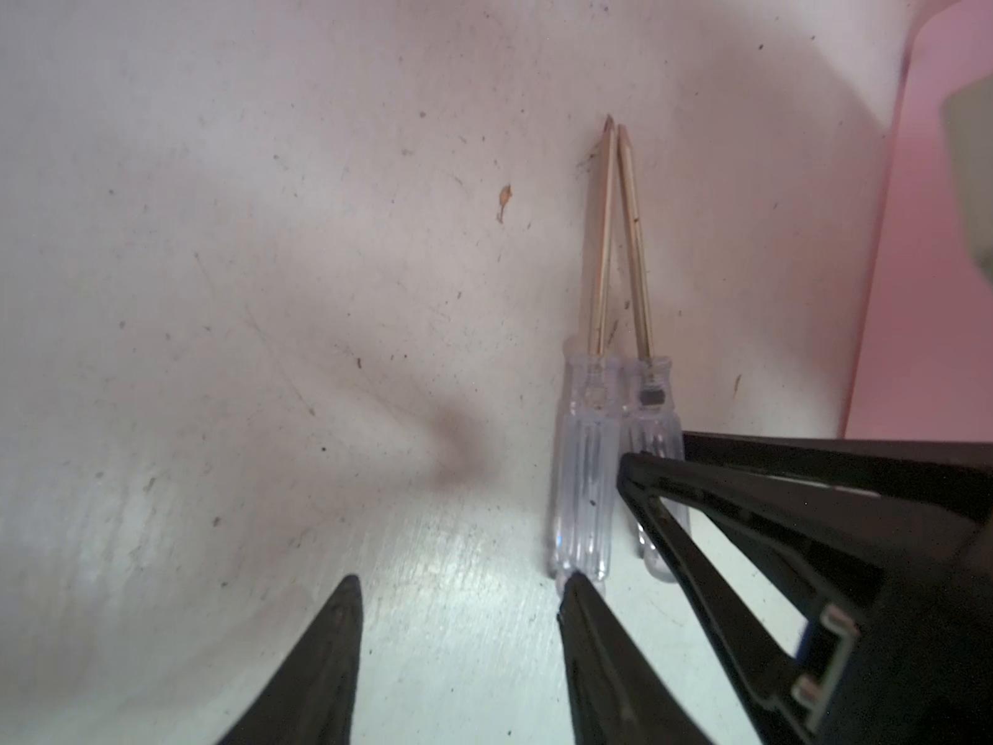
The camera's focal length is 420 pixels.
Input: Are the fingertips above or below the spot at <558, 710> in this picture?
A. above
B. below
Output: A
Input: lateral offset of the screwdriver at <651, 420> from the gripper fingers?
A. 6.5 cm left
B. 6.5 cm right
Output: B
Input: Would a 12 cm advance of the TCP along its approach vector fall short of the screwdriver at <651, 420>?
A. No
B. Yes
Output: A
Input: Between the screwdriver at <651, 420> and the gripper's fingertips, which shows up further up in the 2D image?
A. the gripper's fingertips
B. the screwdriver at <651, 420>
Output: B
